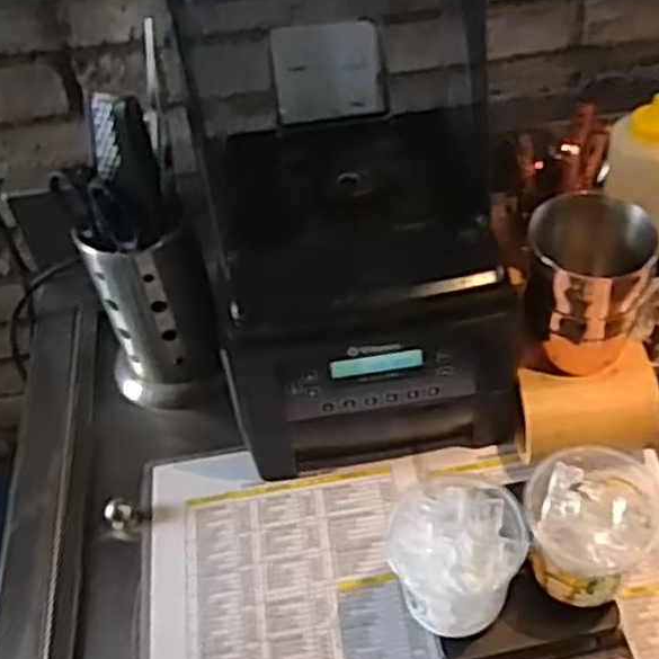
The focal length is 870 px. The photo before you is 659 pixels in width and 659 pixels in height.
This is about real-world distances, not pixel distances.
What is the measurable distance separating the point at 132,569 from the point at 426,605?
25.0cm

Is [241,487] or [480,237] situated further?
[241,487]

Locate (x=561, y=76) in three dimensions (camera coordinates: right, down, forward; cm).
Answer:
(23.2, -25.3, 85.6)

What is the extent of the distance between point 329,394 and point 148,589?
19.9cm

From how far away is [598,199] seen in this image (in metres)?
0.603

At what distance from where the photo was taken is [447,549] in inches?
20.45

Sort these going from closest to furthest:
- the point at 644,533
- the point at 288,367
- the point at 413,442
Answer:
the point at 644,533 < the point at 288,367 < the point at 413,442

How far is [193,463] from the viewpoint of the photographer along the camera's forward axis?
736mm

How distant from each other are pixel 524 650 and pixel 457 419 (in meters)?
0.189

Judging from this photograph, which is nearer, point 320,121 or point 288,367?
point 288,367

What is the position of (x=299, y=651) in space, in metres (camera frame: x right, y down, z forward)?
(-0.020, 0.226, 0.609)

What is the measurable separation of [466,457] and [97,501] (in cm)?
29.7

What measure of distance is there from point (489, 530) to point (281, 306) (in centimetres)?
20.2

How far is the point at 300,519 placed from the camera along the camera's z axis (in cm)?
68.1

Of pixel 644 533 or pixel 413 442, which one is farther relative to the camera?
pixel 413 442

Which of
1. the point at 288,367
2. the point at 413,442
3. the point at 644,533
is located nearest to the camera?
the point at 644,533

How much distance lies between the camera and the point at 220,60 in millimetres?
809

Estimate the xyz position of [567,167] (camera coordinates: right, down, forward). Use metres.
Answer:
(0.179, -0.122, 0.641)

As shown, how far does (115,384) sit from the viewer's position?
0.809m

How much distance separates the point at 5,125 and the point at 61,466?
1.079 feet

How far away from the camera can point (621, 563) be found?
0.530 m

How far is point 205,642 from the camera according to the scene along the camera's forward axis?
62.2 centimetres

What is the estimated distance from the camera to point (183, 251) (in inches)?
28.51
